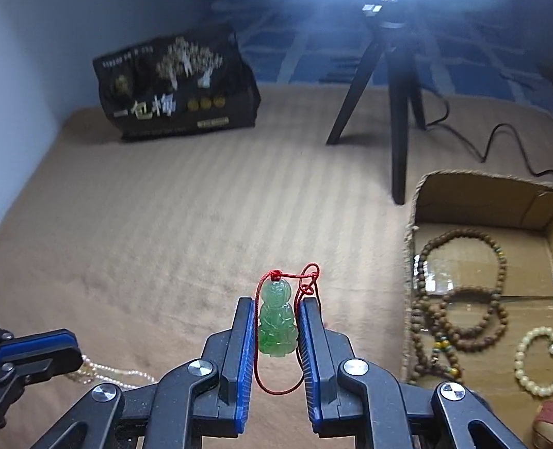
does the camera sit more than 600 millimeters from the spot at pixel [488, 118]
no
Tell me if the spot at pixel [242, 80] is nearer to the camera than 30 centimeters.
no
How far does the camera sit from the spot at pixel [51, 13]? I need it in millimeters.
442
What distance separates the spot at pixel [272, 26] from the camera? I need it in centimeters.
72.1
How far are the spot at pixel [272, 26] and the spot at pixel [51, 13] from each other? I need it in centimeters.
55.9
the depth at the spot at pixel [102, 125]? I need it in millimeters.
538
